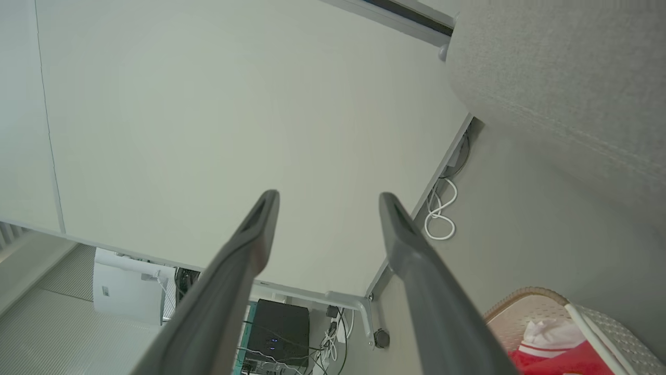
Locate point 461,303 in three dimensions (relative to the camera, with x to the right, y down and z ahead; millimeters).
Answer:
(32, 29, 61)

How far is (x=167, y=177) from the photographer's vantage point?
0.790m

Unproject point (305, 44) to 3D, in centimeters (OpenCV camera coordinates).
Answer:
(-6.5, -35.5, 63.3)

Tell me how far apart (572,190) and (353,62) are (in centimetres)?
56.0

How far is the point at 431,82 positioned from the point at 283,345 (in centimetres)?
195.1

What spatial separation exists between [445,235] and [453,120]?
0.359 meters

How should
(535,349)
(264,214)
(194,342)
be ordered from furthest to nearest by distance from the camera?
(535,349) → (264,214) → (194,342)

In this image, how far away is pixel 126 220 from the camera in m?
0.861

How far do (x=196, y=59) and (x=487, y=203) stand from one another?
2.799ft

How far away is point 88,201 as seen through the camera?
821 millimetres

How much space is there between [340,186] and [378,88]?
31.7cm

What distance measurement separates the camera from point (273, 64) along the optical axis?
65.1cm

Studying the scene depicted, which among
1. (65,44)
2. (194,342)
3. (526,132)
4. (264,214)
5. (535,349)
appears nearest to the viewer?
(194,342)

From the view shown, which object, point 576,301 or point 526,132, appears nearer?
point 526,132

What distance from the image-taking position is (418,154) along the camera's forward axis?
0.789m

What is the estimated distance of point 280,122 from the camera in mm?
724

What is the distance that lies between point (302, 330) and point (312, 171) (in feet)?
5.997

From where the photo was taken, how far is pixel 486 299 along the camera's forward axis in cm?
60.5

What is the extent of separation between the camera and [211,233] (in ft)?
2.950

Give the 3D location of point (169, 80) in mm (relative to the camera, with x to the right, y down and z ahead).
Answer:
(-424, -276, 657)

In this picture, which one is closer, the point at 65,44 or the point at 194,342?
the point at 194,342

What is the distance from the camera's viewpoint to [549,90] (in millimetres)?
199

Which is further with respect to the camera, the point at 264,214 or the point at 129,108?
the point at 129,108
